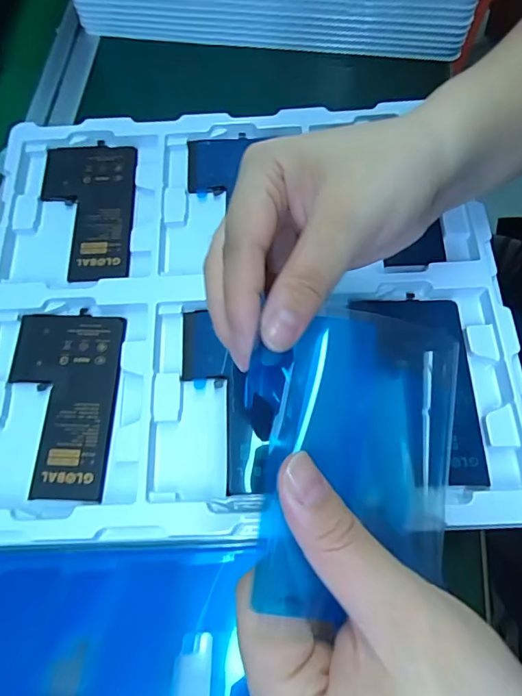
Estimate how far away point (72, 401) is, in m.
0.26
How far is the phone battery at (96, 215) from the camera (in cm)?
31.1
